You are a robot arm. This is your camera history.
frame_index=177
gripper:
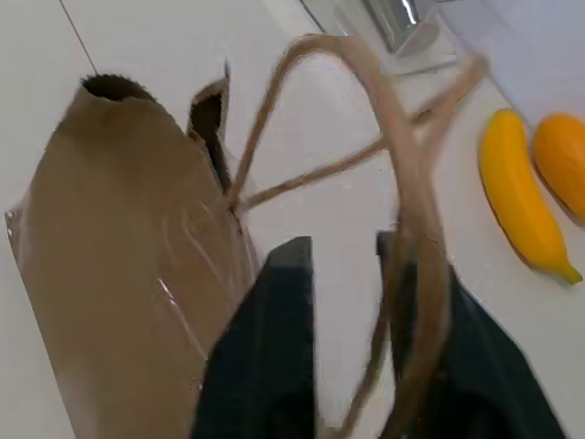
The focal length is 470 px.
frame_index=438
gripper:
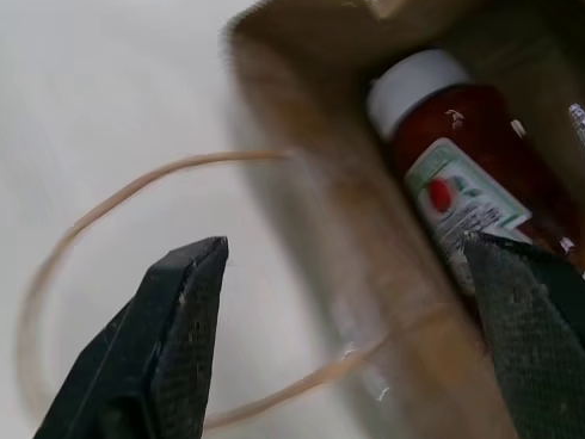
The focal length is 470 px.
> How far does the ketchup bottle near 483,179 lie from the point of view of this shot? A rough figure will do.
0.17 m
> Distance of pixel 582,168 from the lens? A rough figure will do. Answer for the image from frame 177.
0.44 m
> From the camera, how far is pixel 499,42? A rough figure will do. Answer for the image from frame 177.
0.49 m
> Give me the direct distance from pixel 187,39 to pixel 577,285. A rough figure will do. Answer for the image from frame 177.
0.39 m
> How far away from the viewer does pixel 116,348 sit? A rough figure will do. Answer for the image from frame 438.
0.07 m
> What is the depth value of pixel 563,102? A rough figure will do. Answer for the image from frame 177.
0.47 m
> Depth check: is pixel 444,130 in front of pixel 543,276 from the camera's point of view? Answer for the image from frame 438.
Nope
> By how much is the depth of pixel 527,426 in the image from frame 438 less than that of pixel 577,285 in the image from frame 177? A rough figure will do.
0.35 m
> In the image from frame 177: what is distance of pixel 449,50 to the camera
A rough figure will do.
0.50 m
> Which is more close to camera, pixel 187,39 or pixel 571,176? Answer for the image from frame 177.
Pixel 187,39
